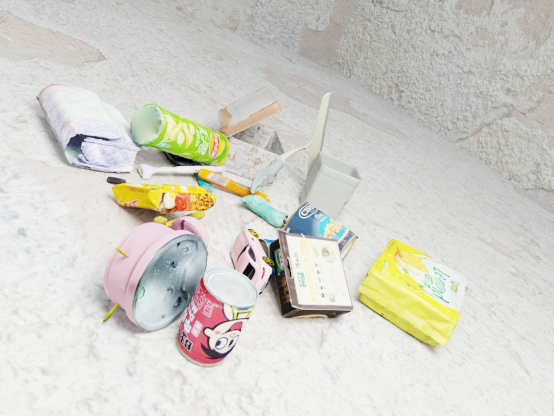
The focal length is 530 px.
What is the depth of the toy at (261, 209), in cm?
98.5
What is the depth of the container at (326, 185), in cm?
110.4
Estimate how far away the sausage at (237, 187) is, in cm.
100.7
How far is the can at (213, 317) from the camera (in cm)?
58.7
